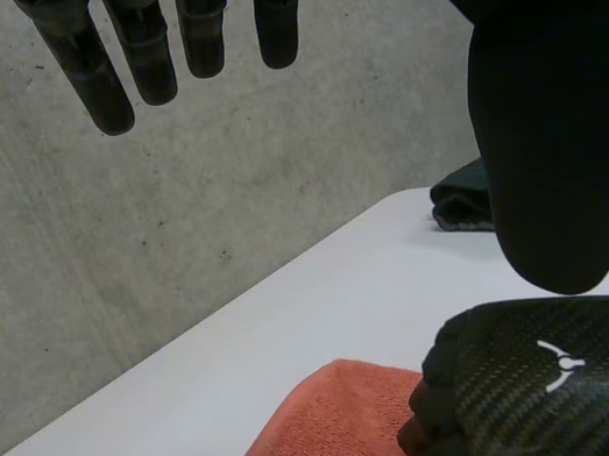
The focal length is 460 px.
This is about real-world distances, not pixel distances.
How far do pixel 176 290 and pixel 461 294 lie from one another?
0.420 m

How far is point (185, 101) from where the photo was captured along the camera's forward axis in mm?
716

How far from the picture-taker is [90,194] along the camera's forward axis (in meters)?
0.623

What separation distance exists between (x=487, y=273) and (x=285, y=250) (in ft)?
1.287

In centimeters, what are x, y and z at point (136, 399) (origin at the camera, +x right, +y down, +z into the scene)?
(-20.7, 21.2, 55.4)

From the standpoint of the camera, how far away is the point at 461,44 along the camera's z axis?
120.5cm

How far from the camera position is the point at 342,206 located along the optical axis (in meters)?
0.928

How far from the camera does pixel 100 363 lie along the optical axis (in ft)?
2.061

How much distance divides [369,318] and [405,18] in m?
0.814

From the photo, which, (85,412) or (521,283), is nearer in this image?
(521,283)

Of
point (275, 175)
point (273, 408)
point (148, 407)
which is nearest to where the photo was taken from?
point (273, 408)

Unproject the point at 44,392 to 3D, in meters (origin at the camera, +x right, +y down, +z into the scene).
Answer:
(-0.340, 0.216, 0.583)

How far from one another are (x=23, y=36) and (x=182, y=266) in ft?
1.246

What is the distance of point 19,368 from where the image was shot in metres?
0.565

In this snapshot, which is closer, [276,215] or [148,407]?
[148,407]

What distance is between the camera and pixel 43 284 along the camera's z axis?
58.4cm

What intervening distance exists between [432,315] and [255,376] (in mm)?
201

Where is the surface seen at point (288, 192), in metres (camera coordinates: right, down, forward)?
(-0.031, -0.065, 0.840)

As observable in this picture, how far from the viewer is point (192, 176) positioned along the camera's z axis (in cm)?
72.1

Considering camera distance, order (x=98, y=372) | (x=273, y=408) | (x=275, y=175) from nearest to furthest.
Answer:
1. (x=273, y=408)
2. (x=98, y=372)
3. (x=275, y=175)

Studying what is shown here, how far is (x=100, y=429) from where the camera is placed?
1.698 feet

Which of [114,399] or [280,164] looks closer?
[114,399]

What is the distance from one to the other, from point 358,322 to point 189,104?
1.430 feet
